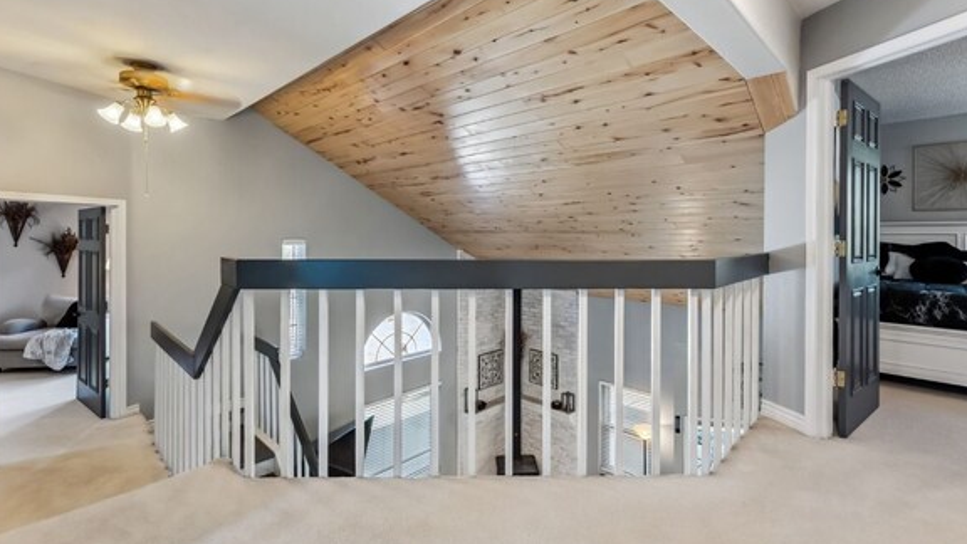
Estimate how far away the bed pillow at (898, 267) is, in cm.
423.0
